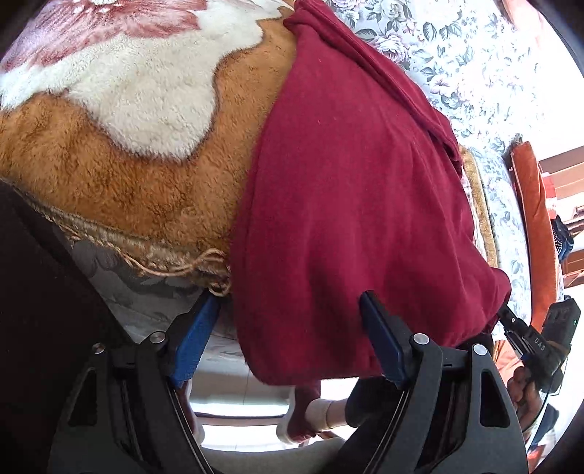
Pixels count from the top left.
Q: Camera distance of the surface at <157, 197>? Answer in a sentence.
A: It's roughly 7.5 centimeters from the lens.
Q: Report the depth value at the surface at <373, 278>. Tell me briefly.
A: 12.7 centimeters or so.
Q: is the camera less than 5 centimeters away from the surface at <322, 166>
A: no
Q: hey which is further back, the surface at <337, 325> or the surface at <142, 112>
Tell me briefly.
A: Probably the surface at <337, 325>.
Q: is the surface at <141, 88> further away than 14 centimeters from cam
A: no
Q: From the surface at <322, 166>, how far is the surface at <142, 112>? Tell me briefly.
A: roughly 9.2 centimeters
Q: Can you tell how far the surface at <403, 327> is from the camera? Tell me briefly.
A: Maybe 8.1 centimeters.
